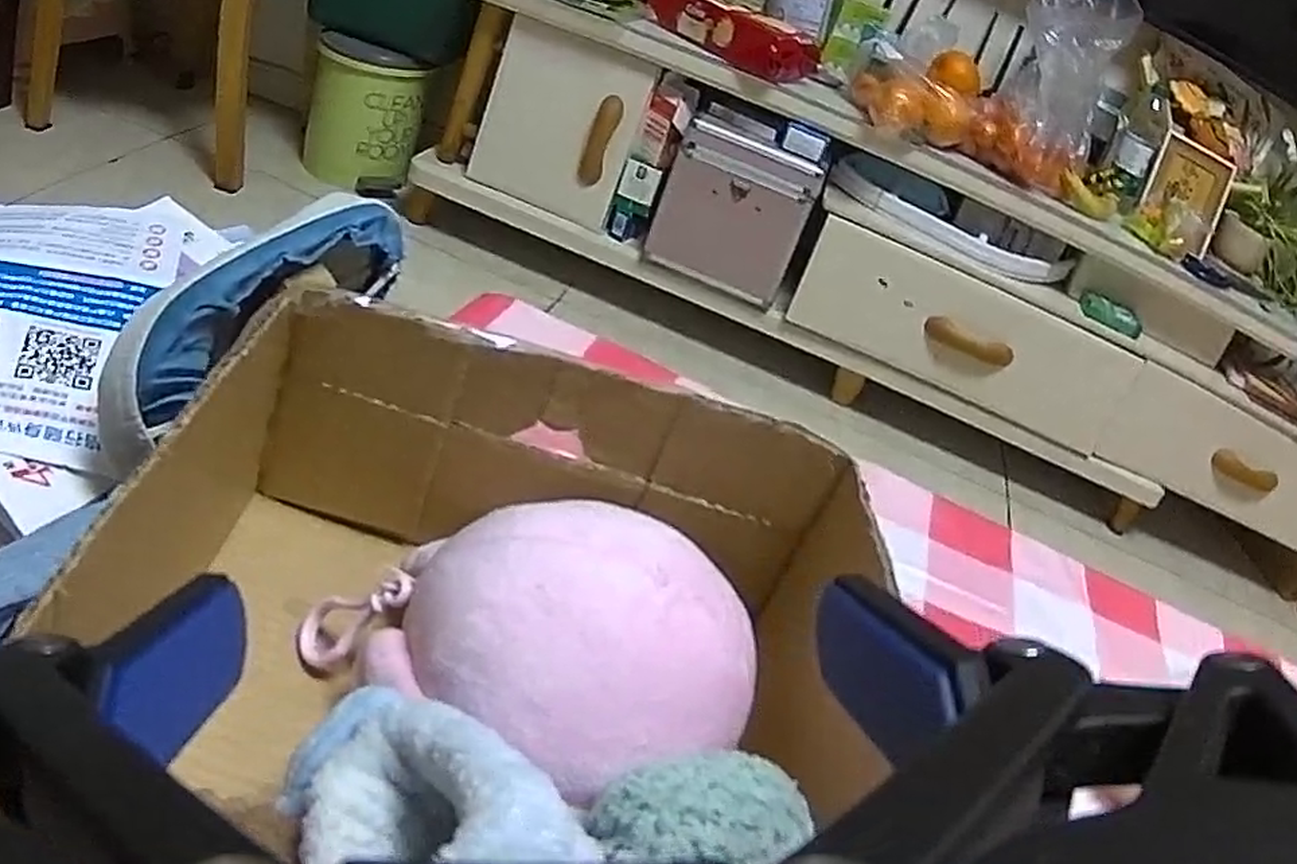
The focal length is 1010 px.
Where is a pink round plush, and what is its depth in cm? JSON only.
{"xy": [581, 629], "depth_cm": 24.8}
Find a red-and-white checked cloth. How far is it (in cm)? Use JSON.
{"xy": [970, 591], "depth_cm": 43.8}
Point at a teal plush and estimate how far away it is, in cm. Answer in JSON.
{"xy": [731, 810], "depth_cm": 21.2}
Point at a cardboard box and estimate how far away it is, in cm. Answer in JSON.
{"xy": [350, 434], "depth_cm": 34.1}
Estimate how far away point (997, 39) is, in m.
1.361
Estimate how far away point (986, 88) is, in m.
1.379
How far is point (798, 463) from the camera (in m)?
0.326
